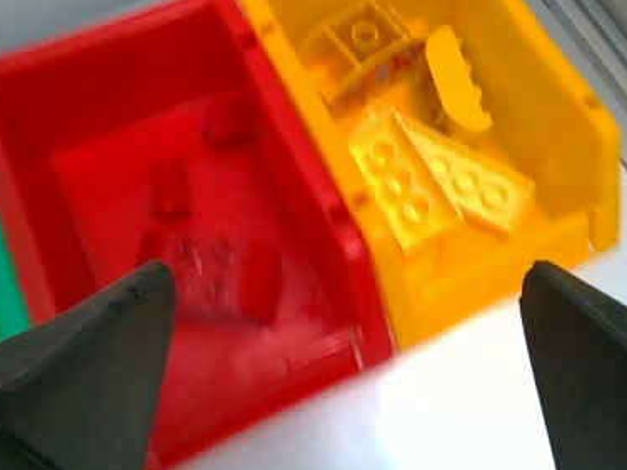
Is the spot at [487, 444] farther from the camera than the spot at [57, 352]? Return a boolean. True
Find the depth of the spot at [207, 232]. 335 millimeters
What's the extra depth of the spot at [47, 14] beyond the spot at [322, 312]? 84 millimeters
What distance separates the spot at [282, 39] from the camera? 294 millimeters
